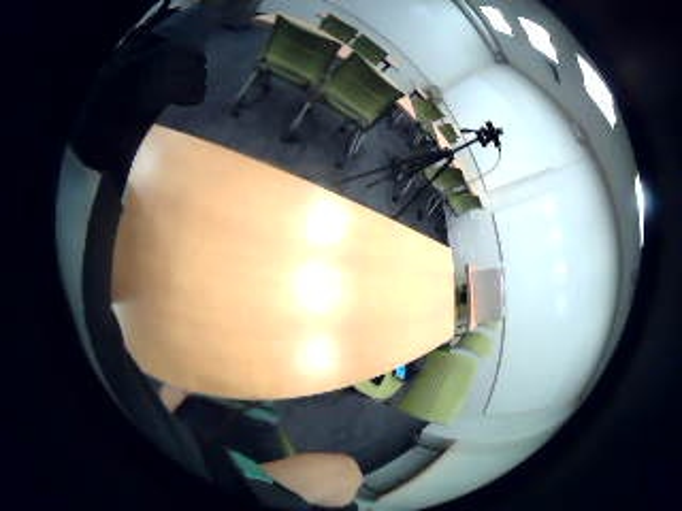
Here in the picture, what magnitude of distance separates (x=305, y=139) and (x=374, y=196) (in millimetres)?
855

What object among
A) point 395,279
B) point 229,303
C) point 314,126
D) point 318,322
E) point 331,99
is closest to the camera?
point 229,303

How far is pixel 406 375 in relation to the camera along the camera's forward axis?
808 millimetres

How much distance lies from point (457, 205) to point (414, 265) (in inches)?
76.14

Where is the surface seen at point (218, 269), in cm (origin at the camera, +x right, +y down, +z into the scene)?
(-20.7, 3.8, 21.6)

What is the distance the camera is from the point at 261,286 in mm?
252

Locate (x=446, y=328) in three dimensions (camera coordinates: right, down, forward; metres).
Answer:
(0.479, 0.399, 0.635)

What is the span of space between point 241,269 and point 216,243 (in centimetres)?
6.1

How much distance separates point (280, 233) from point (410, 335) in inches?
19.40

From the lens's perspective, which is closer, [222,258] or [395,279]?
[222,258]

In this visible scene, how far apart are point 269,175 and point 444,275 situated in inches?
31.00

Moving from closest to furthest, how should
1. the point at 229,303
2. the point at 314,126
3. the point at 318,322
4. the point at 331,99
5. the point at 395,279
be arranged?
1. the point at 229,303
2. the point at 318,322
3. the point at 395,279
4. the point at 331,99
5. the point at 314,126

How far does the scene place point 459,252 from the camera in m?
2.281

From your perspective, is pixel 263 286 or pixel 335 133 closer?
pixel 263 286

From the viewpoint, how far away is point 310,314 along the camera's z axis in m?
0.295

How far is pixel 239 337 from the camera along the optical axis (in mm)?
213

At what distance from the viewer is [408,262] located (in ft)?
1.689

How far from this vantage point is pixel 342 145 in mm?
1467

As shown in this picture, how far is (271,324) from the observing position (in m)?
0.249

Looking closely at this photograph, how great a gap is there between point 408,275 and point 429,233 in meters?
1.935

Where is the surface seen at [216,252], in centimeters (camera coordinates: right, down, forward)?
(-21.2, 1.1, 21.8)

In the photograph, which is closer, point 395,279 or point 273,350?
point 273,350

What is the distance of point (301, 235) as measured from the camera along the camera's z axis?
1.032 feet
